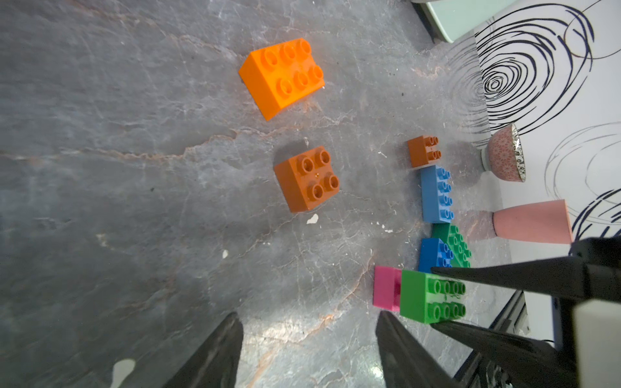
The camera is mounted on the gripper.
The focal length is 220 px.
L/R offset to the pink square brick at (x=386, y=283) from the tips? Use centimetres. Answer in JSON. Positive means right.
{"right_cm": 6.6}
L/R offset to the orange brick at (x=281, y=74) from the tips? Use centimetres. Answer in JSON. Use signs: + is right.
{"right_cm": -1.6}
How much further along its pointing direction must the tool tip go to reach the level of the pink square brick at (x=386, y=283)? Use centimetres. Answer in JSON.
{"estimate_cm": 6.8}
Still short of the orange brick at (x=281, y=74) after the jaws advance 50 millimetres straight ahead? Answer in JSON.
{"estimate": true}
